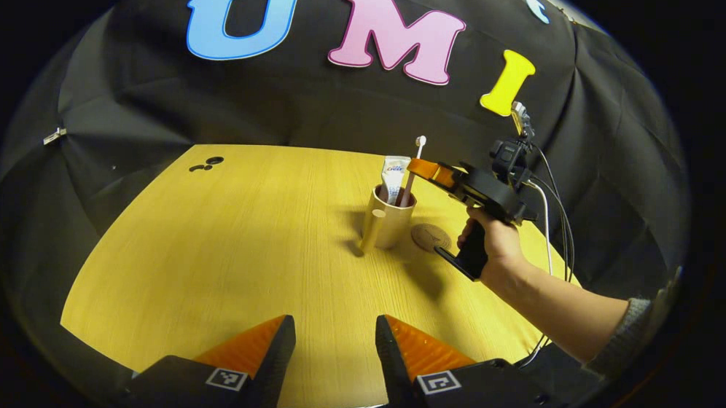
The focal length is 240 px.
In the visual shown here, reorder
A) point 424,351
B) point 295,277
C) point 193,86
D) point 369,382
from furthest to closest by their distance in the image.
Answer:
point 193,86 → point 295,277 → point 369,382 → point 424,351

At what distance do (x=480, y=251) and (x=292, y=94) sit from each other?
1.996ft

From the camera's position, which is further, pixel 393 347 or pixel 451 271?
pixel 451 271

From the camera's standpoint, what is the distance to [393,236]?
398 millimetres

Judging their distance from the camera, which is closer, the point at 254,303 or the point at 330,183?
the point at 254,303

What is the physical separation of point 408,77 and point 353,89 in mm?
163

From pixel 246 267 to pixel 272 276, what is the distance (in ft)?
0.148

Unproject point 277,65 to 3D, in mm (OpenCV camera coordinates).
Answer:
(-209, -416, 481)

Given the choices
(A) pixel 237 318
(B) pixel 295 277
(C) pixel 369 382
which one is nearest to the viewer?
(C) pixel 369 382

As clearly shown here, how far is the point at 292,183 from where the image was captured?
1.735 ft

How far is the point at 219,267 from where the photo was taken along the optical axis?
0.293 metres

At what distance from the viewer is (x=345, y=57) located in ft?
1.631

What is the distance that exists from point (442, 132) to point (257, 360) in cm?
79.9

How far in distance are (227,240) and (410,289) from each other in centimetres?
31.7

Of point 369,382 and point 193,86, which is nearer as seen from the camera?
point 369,382

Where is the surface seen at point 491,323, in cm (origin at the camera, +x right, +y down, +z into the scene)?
(22.6, 22.1, 30.3)

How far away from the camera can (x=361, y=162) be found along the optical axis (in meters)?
0.710

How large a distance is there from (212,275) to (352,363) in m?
0.241

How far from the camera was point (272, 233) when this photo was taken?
38.3 cm

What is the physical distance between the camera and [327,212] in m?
0.469

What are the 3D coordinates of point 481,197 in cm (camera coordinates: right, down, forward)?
(13.5, -1.0, 24.1)

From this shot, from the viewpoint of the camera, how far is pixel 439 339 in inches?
10.70

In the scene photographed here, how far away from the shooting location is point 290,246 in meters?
0.368
